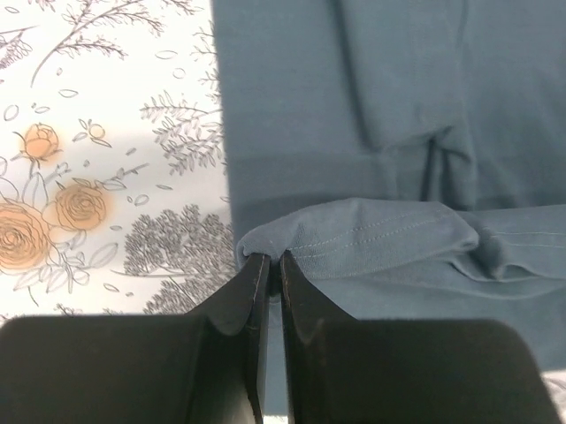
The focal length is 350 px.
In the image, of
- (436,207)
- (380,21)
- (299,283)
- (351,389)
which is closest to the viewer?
(351,389)

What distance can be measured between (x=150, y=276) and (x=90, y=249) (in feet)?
0.122

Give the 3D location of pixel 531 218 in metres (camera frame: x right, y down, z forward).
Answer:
(0.131, 0.002, 0.176)

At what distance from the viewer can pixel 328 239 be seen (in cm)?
15.6

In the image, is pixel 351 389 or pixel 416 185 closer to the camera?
pixel 351 389

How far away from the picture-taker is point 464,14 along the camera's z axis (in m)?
0.197

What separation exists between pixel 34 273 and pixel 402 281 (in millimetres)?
206

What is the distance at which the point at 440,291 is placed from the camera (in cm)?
18.9

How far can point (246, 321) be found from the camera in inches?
3.10

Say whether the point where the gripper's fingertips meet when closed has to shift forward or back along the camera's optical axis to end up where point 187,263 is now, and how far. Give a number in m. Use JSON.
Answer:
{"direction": "forward", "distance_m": 0.062}

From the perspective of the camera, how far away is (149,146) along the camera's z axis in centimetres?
19.4

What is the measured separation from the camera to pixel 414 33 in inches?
7.49

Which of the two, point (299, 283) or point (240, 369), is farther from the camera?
point (299, 283)

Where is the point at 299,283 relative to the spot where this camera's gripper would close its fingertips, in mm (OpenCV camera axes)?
(8, 2, -46)

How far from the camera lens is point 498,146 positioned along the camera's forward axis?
219 millimetres

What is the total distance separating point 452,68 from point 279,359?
19.9 centimetres

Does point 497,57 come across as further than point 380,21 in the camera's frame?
Yes

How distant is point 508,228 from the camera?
0.561 feet

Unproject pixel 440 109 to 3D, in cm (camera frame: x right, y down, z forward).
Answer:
(9.4, -6.1, 19.7)

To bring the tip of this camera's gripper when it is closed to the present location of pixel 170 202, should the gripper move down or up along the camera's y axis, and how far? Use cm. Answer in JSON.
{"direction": "up", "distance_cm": 2.5}

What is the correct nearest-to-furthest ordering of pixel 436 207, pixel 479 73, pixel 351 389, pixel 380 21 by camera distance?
pixel 351 389 → pixel 436 207 → pixel 380 21 → pixel 479 73

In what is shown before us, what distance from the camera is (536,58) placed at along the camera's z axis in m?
0.214

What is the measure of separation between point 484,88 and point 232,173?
6.42 inches

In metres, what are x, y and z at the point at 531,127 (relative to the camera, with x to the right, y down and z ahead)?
(0.163, -0.056, 0.218)

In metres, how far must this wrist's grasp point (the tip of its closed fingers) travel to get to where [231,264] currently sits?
0.073

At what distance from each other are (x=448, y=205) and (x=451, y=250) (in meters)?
0.064

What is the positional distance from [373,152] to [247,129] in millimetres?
76
